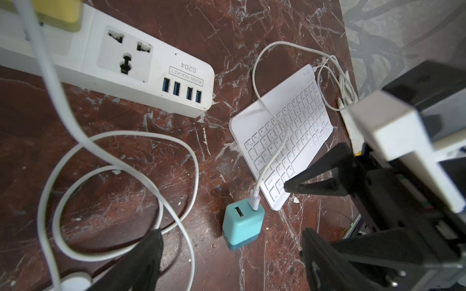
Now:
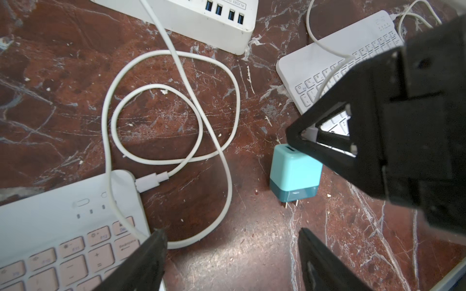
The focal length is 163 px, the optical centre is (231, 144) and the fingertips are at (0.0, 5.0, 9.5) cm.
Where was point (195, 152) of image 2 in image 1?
[159, 226]
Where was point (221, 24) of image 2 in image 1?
[179, 104]
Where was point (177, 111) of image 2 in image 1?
[133, 190]
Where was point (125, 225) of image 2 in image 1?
out of view
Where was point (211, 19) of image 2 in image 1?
[169, 100]
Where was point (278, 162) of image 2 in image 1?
[229, 225]
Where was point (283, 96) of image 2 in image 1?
[234, 152]
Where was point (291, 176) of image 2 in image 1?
[237, 235]
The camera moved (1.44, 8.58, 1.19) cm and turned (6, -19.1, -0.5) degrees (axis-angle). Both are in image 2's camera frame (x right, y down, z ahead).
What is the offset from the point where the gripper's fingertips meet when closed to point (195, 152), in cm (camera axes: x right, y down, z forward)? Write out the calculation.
In image 1: (159, 226)
Lens distortion: small
Without the rotation = (159, 226) rotated by (-6, 19.1, 0.5) degrees = (215, 240)
Disparity in y = 240 − 152 = 88 px
Pixels from centre = 240 − 144 = 96 px
Depth = (focal length × move down − pixels from centre × move ahead) ÷ disparity = (163 × 8.58 − 96 × 1.19) ÷ 88 = (1398.54 − 114.24) ÷ 88 = 1284.3 ÷ 88 = 14.6 cm
Right of the camera = (x − centre x) × depth ÷ focal length = (195 − 231) × 14.6 ÷ 163 = -3.2 cm
Down from the camera = (y − centre y) × depth ÷ focal length = (152 − 144) × 14.6 ÷ 163 = 0.7 cm
From the fingertips = (right, down, depth) − fingertips = (-3.2, 0.7, 14.6) − (0.0, 5.0, 9.5) = (-3.2, -4.3, 5.1) cm
Would closing now pinch that exact spot? no
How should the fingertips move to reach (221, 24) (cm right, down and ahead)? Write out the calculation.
In image 1: (179, 104)
Lens distortion: small
Without the rotation = (179, 104) rotated by (-6, 19.1, 0.5) degrees = (236, 123)
Disparity in y = 123 − 24 = 99 px
Pixels from centre = 123 − 144 = -21 px
Depth = (focal length × move down − pixels from centre × move ahead) ÷ disparity = (163 × 8.58 − (-21) × 1.19) ÷ 99 = (1398.54 − (-24.99)) ÷ 99 = 1423.53 ÷ 99 = 14.4 cm
Right of the camera ≈ -0.9 cm
Down from the camera ≈ -10.0 cm
From the fingertips = (right, down, depth) − fingertips = (-0.9, -10.0, 14.4) − (0.0, 5.0, 9.5) = (-0.9, -15.0, 4.9) cm
Would closing now pinch that exact spot? no
